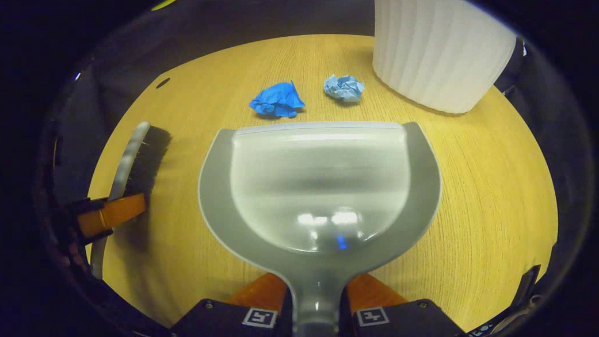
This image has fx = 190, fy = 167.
Any idea how far the point at (x=365, y=159) is from the point at (x=416, y=294)? (in millimeters) Roughly 156 millimetres
State how much farther from the camera the point at (x=312, y=72) is than the point at (x=365, y=159). (in millimeters) Roughly 91 millimetres
I'd like the distance from the camera to the point at (x=211, y=158). (in millimeters) Roughly 163 millimetres
What's the depth to the point at (x=357, y=281)? (in millimeters) Roughly 93 millimetres
Depth of the point at (x=422, y=275) from the viewer? (in millimeters) Roughly 110 millimetres
How far is the point at (x=416, y=294) from where the picture was taken? (in millimeters) Roughly 101 millimetres
i need the depth for the point at (x=272, y=243)
(in millimeters) Roughly 144 millimetres
